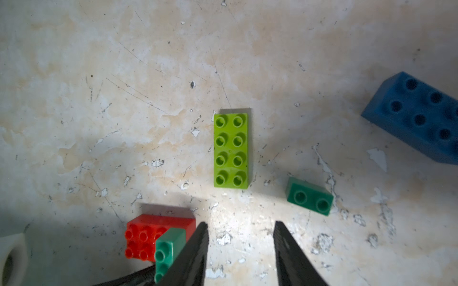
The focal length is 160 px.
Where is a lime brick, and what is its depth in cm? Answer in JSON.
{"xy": [231, 150], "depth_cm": 14.3}
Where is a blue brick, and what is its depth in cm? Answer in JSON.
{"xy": [416, 118], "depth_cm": 11.0}
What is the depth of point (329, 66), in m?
0.14
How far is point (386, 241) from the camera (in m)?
0.13
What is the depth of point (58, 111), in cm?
20.0
